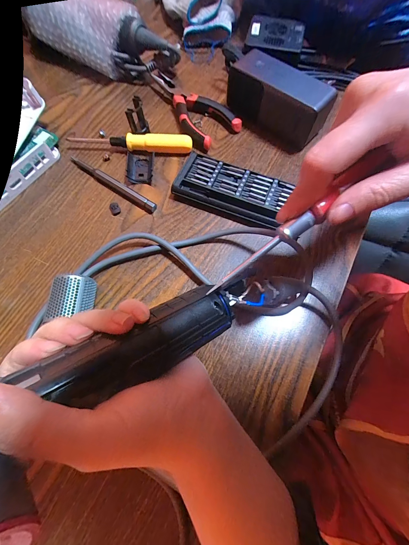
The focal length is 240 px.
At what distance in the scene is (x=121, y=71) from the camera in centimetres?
35.5

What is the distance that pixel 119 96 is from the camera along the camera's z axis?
0.354 m

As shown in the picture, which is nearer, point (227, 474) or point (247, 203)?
point (227, 474)

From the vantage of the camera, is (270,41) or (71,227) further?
(270,41)

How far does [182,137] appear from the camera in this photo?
0.306 m

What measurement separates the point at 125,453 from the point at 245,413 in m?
0.142

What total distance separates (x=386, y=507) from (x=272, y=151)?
0.400 meters

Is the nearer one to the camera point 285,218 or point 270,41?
point 285,218

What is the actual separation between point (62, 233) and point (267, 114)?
29.8cm

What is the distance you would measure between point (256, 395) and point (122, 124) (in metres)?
0.368

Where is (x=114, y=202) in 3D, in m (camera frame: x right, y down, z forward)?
(-0.108, -0.084, 0.291)

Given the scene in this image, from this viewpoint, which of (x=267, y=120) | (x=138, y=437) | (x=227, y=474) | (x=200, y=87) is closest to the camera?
(x=138, y=437)

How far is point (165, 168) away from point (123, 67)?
0.588 ft

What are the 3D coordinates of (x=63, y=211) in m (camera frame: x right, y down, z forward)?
(-0.165, -0.072, 0.285)

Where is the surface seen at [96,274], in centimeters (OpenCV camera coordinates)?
(-11.6, 0.3, 25.9)

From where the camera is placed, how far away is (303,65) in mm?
366

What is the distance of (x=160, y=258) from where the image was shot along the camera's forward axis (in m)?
0.267

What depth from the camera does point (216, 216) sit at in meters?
0.286

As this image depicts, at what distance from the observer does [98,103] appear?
0.350m

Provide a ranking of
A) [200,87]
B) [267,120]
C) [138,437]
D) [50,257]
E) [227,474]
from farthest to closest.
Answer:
[200,87] → [267,120] → [50,257] → [227,474] → [138,437]

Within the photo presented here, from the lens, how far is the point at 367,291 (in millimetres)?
428

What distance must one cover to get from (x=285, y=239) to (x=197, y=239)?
5.34 inches

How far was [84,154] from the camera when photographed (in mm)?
320
